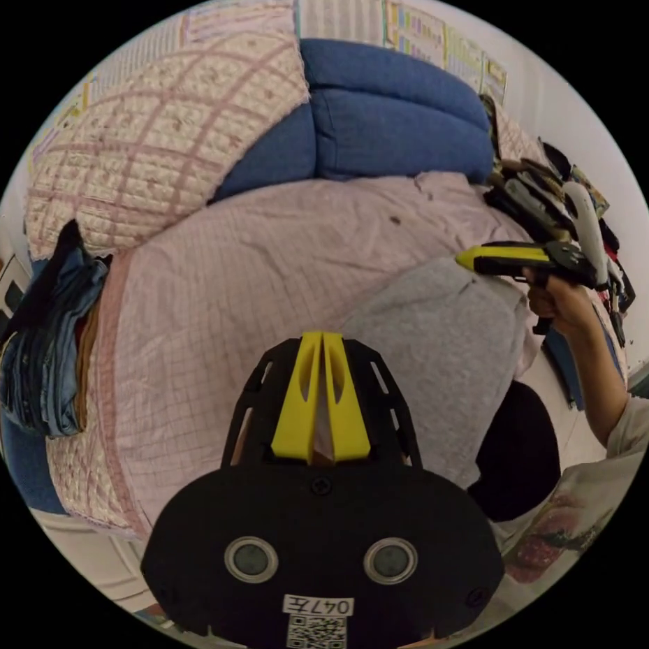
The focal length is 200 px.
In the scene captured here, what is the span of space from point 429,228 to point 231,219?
61.7cm

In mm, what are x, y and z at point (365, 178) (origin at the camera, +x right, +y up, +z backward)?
(178, 653, -733)

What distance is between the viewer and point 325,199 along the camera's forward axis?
586 mm

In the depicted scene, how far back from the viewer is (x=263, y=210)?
55.3 centimetres

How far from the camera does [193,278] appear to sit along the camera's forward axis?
0.416 m

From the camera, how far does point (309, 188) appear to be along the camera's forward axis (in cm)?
64.9

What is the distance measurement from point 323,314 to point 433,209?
0.633 metres

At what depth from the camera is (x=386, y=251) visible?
44.3 cm

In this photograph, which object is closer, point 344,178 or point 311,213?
point 311,213

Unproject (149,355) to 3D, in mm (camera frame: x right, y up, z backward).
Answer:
(-382, -61, -325)

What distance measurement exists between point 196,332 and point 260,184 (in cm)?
60.7

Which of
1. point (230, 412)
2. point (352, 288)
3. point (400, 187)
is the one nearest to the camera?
point (230, 412)

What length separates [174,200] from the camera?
484 mm

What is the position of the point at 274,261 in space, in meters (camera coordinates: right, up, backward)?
(-0.116, 0.146, -0.434)

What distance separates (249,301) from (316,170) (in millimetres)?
691

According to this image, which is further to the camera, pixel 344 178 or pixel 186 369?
pixel 344 178

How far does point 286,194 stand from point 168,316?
55.6cm

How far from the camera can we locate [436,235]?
510mm

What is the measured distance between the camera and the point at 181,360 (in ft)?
1.057

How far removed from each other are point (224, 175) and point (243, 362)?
64.9 cm

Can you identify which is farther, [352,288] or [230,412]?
[352,288]

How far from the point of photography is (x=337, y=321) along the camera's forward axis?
1.134ft

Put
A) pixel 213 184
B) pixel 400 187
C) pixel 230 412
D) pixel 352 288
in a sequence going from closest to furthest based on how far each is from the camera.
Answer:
pixel 230 412 → pixel 352 288 → pixel 213 184 → pixel 400 187
